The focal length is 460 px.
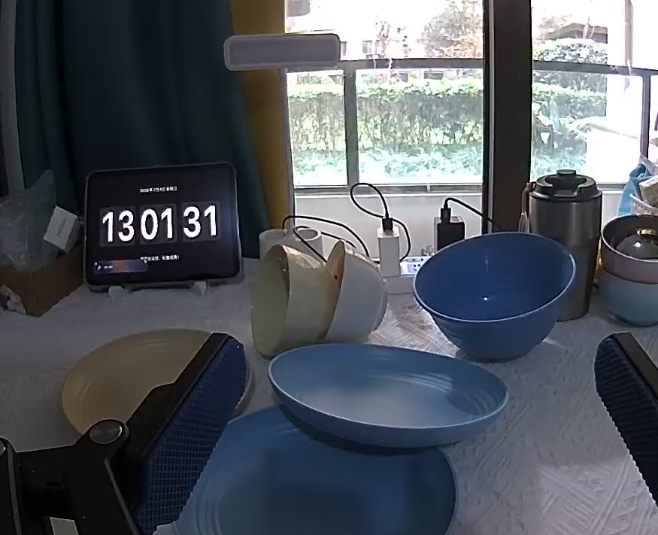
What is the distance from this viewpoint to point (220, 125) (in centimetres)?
64.5

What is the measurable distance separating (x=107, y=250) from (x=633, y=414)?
0.68 meters

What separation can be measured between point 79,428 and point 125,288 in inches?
12.75

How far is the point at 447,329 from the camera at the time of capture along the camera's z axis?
0.42 m

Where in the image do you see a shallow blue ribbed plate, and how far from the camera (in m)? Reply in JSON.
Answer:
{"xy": [386, 394], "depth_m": 0.415}

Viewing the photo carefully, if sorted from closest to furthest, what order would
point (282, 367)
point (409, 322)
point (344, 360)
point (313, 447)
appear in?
point (313, 447), point (282, 367), point (344, 360), point (409, 322)

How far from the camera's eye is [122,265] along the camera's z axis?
637 mm

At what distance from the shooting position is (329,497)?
30.1 cm

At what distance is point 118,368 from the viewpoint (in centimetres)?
44.9

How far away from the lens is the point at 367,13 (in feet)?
4.26

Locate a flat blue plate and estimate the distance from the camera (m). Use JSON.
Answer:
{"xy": [314, 511], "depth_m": 0.290}

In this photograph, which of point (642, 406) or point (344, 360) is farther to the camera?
point (344, 360)

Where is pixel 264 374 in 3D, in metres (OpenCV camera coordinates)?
(-0.068, 0.108, 0.460)

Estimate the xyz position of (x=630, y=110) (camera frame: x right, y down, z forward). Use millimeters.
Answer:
(1443, -740, 1796)

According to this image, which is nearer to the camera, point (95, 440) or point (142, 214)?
point (95, 440)

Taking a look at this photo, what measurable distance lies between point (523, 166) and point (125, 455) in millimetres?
730

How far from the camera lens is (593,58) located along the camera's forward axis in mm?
1742

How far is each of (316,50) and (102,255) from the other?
42.3 cm

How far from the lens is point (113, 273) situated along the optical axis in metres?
0.63
